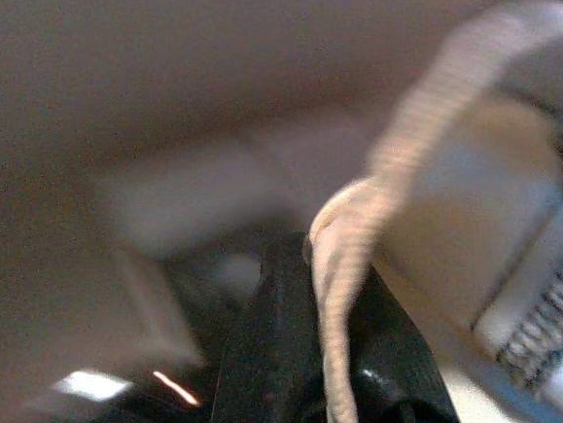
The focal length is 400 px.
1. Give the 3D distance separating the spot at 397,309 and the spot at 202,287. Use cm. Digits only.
76
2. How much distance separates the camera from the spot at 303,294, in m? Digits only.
0.07
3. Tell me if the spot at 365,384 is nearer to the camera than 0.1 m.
yep
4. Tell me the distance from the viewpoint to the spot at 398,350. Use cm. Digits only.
6
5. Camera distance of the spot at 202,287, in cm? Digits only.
79
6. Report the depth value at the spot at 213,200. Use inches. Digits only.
32
